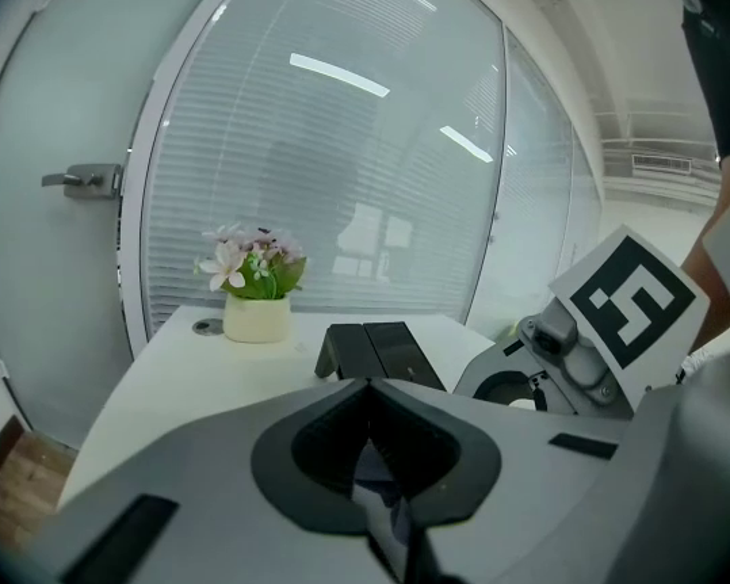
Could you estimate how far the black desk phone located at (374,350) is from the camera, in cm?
It's 24.3cm away.
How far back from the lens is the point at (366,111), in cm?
About 43.2cm from the camera.
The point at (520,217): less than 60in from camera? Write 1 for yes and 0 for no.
1
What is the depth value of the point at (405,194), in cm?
The point at (405,194) sits about 56.0cm away.
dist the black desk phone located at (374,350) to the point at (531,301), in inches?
54.7in or so.
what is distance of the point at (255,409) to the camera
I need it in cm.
7.1cm from the camera.
